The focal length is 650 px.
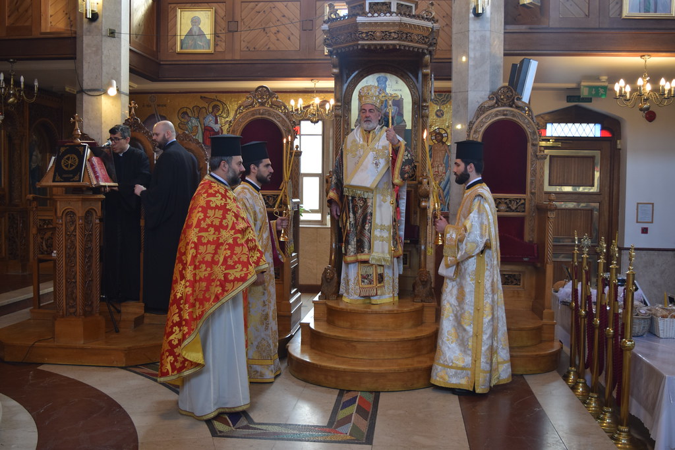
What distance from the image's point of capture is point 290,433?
4.22 metres

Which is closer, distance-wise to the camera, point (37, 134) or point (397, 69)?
point (397, 69)

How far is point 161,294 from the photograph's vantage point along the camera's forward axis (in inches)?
254

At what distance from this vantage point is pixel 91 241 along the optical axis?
573cm

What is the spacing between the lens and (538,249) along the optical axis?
645cm

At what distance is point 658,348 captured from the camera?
478 centimetres

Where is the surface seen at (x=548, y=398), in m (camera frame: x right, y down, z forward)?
(1.65, 1.36, 5.05)

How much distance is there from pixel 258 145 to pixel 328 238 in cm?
556

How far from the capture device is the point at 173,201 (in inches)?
251

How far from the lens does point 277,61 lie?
10.4 metres

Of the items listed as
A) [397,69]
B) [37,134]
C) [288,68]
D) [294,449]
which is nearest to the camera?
[294,449]

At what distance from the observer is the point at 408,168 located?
19.0ft

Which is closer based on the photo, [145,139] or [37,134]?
[145,139]

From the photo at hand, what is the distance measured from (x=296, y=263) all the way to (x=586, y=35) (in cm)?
543

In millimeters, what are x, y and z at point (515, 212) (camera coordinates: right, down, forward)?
(1911, -134, 6926)

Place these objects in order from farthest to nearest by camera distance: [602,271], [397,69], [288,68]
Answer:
[288,68] → [397,69] → [602,271]

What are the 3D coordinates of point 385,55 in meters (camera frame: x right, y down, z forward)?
(0.49, -1.70, 6.48)

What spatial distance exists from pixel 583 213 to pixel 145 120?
822 centimetres

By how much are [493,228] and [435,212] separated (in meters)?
0.58

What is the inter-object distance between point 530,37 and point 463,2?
6.40ft

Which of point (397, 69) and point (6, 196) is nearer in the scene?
point (397, 69)

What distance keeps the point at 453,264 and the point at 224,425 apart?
6.93ft

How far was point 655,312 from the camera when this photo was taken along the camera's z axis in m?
5.24
